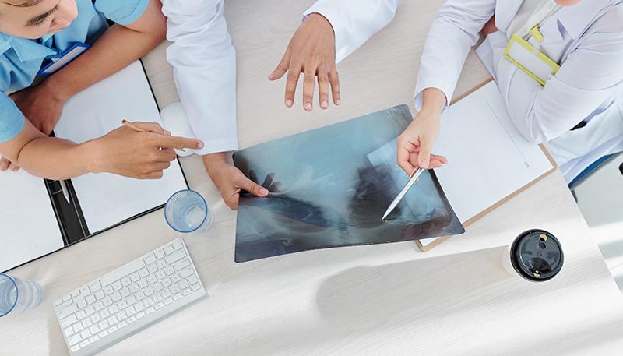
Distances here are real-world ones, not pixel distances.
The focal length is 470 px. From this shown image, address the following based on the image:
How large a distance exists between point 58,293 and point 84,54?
49 centimetres

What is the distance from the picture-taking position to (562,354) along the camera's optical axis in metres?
0.80

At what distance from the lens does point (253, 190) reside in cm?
88

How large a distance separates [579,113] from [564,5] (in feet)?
0.69

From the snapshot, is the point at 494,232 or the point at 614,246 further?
the point at 614,246

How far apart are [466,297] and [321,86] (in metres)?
0.46

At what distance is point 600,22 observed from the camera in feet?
2.58

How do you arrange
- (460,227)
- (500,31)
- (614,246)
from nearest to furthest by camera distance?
(460,227) → (500,31) → (614,246)

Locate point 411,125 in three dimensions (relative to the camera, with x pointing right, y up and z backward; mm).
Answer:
(184, 96, -864)

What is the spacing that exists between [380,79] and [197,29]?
38cm

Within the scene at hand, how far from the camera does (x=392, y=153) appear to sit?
0.88m

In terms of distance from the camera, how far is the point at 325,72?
0.90m

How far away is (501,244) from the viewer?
33.5 inches

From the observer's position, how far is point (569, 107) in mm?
841

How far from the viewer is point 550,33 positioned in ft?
2.82

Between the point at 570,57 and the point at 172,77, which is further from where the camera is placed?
the point at 172,77

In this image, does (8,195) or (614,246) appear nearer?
(8,195)

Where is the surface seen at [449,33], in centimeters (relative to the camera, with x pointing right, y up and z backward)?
(27, 28, -91)

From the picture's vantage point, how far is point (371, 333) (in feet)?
2.75

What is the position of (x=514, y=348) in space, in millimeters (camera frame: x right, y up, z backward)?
(351, -295, -813)

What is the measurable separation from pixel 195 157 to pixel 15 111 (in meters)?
0.34

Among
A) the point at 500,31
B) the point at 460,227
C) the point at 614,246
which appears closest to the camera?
the point at 460,227

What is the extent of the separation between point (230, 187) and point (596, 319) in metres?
0.69
